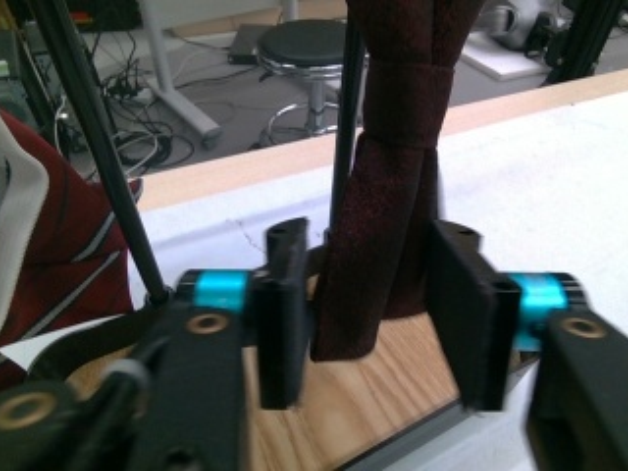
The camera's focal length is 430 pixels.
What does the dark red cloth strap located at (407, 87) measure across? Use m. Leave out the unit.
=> 0.017
